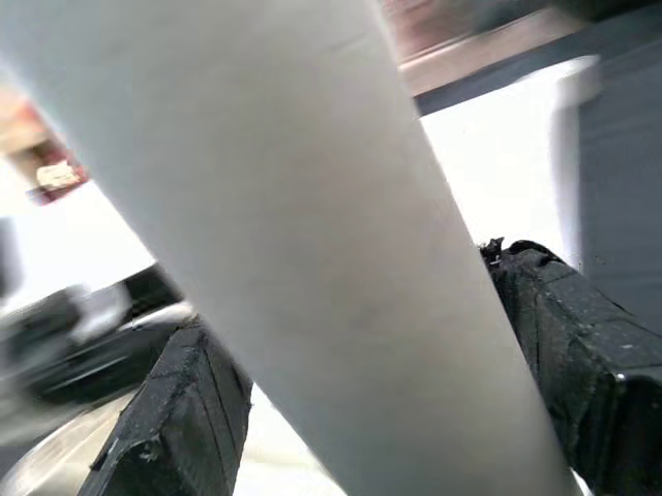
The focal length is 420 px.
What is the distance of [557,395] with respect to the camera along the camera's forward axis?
6.2cm

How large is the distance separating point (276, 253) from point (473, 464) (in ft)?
0.130

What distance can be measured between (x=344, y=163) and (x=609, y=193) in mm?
365

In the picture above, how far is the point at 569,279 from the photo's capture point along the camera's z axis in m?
0.077

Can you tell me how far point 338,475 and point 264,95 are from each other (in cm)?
5.3

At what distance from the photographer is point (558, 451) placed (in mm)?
65

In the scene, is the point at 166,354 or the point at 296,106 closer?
the point at 296,106

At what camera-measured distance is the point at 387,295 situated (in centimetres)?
4.8

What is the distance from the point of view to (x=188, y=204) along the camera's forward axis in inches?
1.68

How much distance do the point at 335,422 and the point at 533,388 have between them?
0.100 feet

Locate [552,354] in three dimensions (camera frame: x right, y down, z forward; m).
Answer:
(0.033, 0.017, 0.063)

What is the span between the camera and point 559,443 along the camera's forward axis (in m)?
0.063

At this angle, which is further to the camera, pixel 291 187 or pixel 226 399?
pixel 226 399

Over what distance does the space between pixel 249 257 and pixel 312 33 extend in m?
0.023

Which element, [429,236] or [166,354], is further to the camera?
[166,354]

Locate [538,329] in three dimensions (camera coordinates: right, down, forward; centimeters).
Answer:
(3.3, 1.4, 6.7)

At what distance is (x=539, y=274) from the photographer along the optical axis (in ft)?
0.246

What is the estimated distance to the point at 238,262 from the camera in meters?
0.046

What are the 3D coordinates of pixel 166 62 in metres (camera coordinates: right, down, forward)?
(-0.014, -0.015, 0.036)

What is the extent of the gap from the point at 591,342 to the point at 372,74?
0.150 ft

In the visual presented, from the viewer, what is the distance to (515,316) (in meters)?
0.075
